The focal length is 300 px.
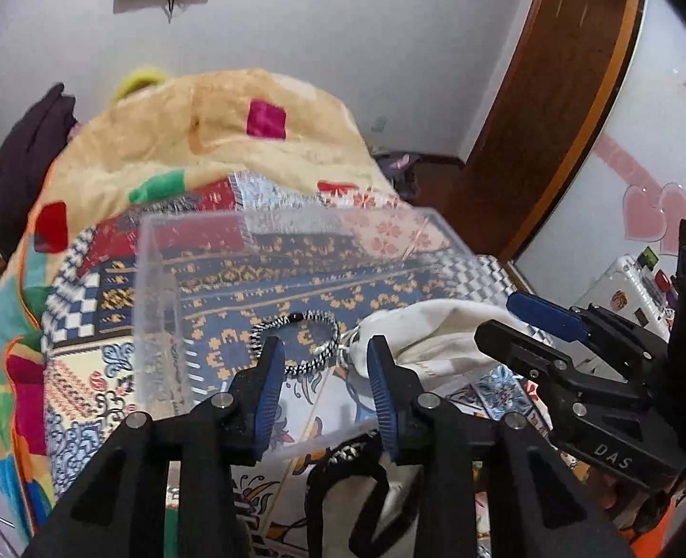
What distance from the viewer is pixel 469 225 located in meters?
1.587

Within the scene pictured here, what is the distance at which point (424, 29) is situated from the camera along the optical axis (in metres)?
1.135

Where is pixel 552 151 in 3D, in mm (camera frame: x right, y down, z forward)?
(1314, -771, 1358)

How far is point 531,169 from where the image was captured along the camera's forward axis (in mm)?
1537

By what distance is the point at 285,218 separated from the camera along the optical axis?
0.218 metres

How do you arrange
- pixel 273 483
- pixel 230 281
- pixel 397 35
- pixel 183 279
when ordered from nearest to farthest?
pixel 273 483, pixel 183 279, pixel 230 281, pixel 397 35

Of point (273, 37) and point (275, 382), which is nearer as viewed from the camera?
point (275, 382)

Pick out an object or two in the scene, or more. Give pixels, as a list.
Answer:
- black-and-white braided bracelet [302,340]
- clear box [156,297]

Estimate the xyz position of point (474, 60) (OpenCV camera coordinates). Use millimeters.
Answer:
(887, -1413, 1395)

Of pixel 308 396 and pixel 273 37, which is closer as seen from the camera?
pixel 308 396

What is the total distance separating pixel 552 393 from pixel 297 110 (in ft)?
2.118

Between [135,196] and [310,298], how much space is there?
32.3 centimetres

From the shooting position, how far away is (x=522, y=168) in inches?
62.95

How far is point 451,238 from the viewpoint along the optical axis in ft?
0.837

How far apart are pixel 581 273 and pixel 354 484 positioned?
1.277 m

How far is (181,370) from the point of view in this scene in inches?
6.72

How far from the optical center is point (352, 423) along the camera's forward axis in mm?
190

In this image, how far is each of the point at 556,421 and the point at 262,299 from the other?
21.9cm
